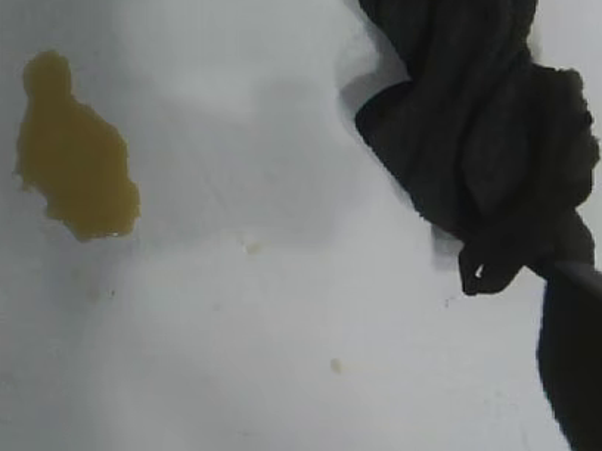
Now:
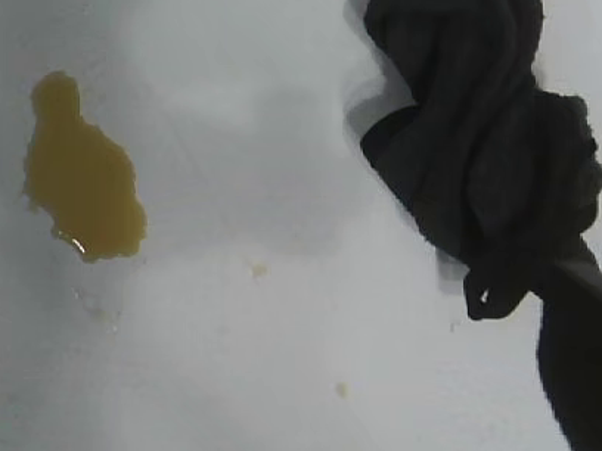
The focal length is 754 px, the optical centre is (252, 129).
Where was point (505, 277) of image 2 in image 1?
[500, 254]
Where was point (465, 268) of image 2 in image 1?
[460, 244]
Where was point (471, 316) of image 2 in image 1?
[465, 291]
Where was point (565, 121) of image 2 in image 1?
[561, 95]
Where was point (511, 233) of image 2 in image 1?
[506, 208]
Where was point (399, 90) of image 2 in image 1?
[393, 66]
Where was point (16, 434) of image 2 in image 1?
[12, 413]
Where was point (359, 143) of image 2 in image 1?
[353, 120]
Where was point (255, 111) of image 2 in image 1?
[249, 88]
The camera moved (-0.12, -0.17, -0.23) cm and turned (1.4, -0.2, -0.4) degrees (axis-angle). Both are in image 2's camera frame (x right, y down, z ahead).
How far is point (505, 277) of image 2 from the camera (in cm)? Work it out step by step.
Same point in image 1: (500, 254)
Lens distortion: small
Corrected for the turn = (500, 254) rotated by (-1.4, 0.2, 0.4) degrees = (503, 275)
Parallax in x = 503 - 505 = -2 px, too small to triangulate
Depth ~ 23.3 cm
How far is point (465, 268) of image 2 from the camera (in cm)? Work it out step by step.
Same point in image 1: (460, 244)
Lens distortion: small
Corrected for the turn = (460, 244) rotated by (-1.4, 0.2, 0.4) degrees = (463, 265)
Parallax in y = 265 - 268 = -3 px, too small to triangulate
Depth ~ 26.3 cm
